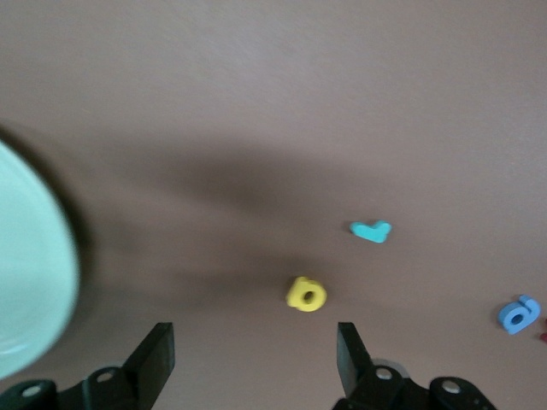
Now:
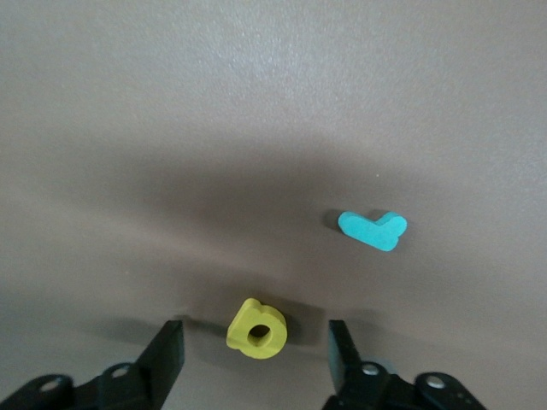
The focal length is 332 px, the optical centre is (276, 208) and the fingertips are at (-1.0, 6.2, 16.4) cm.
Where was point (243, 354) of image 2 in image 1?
[297, 309]
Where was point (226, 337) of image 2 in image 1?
[288, 300]
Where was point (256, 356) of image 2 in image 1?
[307, 310]
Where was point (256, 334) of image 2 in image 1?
[306, 297]
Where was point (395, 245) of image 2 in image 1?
[384, 239]
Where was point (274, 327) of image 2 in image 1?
[318, 292]
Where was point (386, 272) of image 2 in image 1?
[380, 254]
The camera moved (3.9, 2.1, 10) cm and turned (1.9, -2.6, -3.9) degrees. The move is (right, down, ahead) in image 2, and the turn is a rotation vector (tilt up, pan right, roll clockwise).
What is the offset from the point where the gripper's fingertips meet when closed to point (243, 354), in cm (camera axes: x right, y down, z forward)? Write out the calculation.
Same point in image 1: (297, 309)
Lens distortion: small
Corrected for the turn = (297, 309) rotated by (-1.9, 2.6, 3.9) degrees = (305, 323)
Parallax in x = 305 - 243 = 62 px
Pixels from centre = 305 - 276 = 29 px
Depth = (focal length · move right - pixels from centre · move ahead) / parallax = (332 · 3.9 - 29 · 10) / 62 = (1294.8 - 290) / 62 = 1004.8 / 62 = 16.2 cm
Right of the camera = (x - centre x) · depth / focal length = (243 - 276) · 16.2 / 332 = -1.6 cm
Down from the camera = (y - centre y) · depth / focal length = (354 - 208) · 16.2 / 332 = 7.1 cm
From the fingertips = (right, down, depth) - fingertips = (-1.6, 7.1, 16.2) - (-1.0, 6.2, 16.4) = (-0.6, 0.9, -0.2) cm
Between the fingers? yes
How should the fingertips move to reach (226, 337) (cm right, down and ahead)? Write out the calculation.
Same point in image 1: (288, 300)
Lens distortion: small
Corrected for the turn = (288, 300) rotated by (-1.9, 2.6, 3.9) degrees = (297, 313)
Parallax in x = 297 - 226 = 71 px
Pixels from centre = 297 - 276 = 21 px
Depth = (focal length · move right - pixels from centre · move ahead) / parallax = (332 · 3.9 - 21 · 10) / 71 = (1294.8 - 210) / 71 = 1084.8 / 71 = 15.3 cm
Right of the camera = (x - centre x) · depth / focal length = (226 - 276) · 15.3 / 332 = -2.3 cm
Down from the camera = (y - centre y) · depth / focal length = (337 - 208) · 15.3 / 332 = 5.9 cm
From the fingertips = (right, down, depth) - fingertips = (-2.3, 5.9, 15.3) - (-1.0, 6.2, 16.4) = (-1.3, -0.3, -1.1) cm
Between the fingers? yes
